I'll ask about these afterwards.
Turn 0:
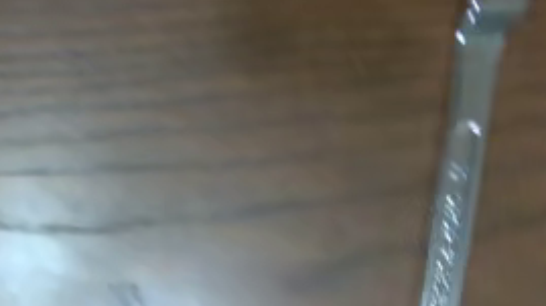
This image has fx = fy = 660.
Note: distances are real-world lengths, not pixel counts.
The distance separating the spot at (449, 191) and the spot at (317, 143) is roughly 4 centimeters.
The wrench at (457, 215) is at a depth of 18 centimeters.
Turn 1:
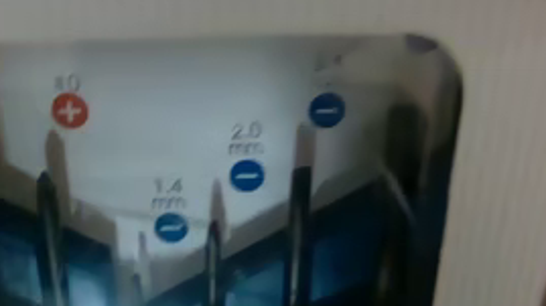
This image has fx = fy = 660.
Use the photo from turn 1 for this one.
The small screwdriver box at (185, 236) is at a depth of 8 centimeters.
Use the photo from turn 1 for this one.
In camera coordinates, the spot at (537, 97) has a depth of 6 centimeters.
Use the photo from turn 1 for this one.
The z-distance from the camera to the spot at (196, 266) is 8 centimeters.
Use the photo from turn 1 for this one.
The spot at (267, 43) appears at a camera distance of 7 centimeters.
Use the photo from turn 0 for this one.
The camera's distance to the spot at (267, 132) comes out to 17 centimeters.
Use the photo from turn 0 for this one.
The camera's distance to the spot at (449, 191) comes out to 18 centimeters.
